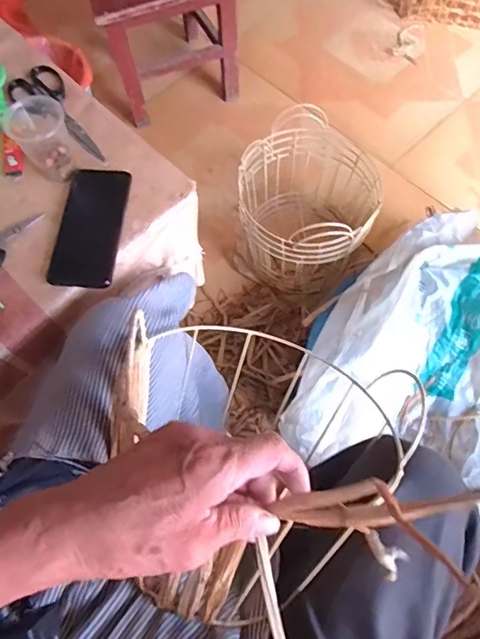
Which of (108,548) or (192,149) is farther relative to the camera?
(192,149)

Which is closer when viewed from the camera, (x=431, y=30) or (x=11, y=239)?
(x=11, y=239)

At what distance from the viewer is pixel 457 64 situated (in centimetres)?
123.8

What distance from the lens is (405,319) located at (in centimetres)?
72.2

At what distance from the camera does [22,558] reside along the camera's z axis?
0.789 ft

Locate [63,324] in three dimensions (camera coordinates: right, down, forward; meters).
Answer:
(-0.214, 0.006, 0.555)

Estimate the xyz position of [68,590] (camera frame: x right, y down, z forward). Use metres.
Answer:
(-0.143, 0.226, 0.377)

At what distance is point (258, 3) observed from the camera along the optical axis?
132.3cm

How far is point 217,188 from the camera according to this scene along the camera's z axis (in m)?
1.110

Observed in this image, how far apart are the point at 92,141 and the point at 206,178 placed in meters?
0.506

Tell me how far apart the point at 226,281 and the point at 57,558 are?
0.805m

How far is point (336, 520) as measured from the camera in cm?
27.1

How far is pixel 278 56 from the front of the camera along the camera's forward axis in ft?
4.104

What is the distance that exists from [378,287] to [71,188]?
1.736 feet

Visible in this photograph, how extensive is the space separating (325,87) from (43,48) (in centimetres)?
68.3

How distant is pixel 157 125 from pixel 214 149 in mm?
161

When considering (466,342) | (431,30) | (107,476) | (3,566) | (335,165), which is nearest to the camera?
(3,566)

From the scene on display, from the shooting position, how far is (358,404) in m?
0.687

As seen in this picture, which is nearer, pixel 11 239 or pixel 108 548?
pixel 108 548

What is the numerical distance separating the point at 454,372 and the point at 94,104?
27.36 inches

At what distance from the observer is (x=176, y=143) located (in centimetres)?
116.1

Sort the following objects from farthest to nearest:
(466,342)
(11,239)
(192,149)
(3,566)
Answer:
(192,149) → (466,342) → (11,239) → (3,566)

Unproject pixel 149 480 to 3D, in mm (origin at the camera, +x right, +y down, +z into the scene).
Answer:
(-51, 92, 261)
